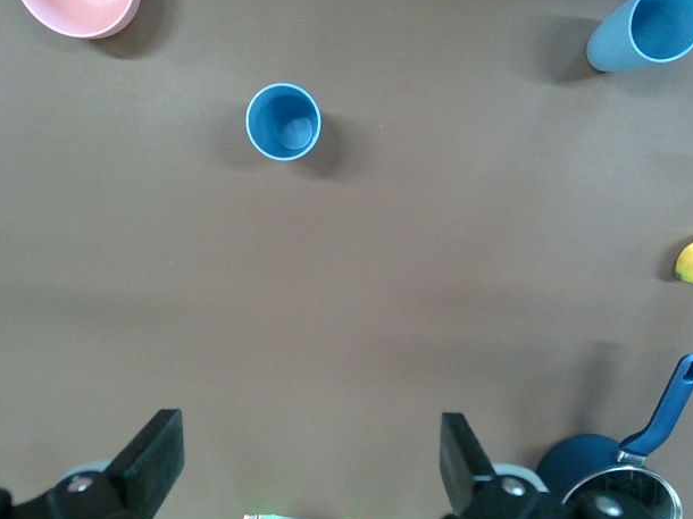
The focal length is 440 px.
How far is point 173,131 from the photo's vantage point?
0.566 m

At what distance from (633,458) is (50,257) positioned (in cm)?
84.5

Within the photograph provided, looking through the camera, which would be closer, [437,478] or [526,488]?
[526,488]

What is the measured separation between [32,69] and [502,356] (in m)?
0.734

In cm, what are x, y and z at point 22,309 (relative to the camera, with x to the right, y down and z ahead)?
(-46.1, 7.1, 61.6)

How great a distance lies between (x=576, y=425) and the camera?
66.4cm

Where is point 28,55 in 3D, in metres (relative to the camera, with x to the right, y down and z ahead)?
(-0.396, -0.255, 0.544)

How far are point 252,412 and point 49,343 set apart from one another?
1.019ft

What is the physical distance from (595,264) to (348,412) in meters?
0.413

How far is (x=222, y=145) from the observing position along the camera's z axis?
0.570 metres

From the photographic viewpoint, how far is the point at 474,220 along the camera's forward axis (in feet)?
1.950

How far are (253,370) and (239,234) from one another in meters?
0.202

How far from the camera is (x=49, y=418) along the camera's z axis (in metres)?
0.655

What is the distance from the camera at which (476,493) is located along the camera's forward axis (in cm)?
11.0

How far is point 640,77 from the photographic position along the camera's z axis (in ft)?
1.829

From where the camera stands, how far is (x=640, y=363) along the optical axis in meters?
0.642

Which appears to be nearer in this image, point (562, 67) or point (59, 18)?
point (59, 18)

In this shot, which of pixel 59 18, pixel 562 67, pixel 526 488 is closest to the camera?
pixel 526 488

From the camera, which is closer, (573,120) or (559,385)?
(573,120)

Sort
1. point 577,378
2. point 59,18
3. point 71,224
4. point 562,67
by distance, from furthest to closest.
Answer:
point 577,378, point 71,224, point 562,67, point 59,18

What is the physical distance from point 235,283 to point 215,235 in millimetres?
71

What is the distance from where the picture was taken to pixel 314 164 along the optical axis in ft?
1.891

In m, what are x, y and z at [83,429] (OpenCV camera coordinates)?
(-0.401, 0.260, 0.659)
